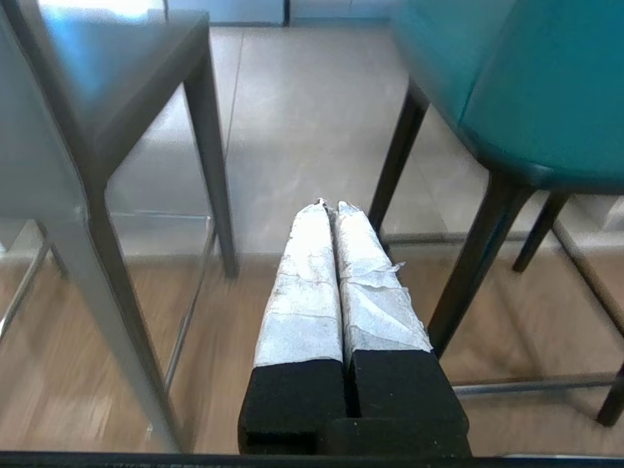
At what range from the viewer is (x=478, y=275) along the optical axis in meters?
0.523

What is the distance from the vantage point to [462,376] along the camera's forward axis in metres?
0.858

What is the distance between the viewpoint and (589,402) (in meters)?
0.829

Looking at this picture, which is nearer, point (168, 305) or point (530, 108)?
point (530, 108)

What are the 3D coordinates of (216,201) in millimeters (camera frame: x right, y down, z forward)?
(-187, -64, 822)

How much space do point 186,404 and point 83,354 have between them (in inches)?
9.88

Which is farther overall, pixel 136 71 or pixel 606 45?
pixel 136 71

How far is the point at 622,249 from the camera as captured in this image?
114.4cm

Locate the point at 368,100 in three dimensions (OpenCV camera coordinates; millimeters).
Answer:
(225, -533, 1715)

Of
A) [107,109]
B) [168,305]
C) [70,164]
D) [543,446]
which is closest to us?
[70,164]

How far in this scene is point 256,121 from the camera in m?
1.573

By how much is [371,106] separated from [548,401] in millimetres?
1204

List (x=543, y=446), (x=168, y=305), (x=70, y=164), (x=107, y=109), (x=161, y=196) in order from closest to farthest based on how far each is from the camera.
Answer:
(x=70, y=164)
(x=107, y=109)
(x=543, y=446)
(x=168, y=305)
(x=161, y=196)

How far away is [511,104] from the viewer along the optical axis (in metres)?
0.369

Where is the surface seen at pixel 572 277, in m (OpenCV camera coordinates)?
(0.640, 0.107, 1.065)

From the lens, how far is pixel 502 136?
0.392 metres

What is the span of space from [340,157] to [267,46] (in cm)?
107.5

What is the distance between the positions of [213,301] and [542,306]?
755 millimetres

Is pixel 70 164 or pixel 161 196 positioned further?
pixel 161 196

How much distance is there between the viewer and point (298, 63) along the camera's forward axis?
6.521ft

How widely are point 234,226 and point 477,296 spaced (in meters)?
0.636

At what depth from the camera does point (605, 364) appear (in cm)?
88.9

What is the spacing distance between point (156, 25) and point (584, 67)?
492mm
